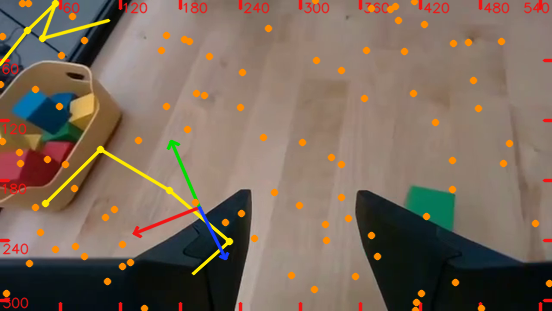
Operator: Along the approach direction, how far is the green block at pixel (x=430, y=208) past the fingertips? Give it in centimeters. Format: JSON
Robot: {"value_cm": 7.8}
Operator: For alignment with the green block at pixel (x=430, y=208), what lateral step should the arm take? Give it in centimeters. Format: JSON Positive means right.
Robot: {"right_cm": 9.9}
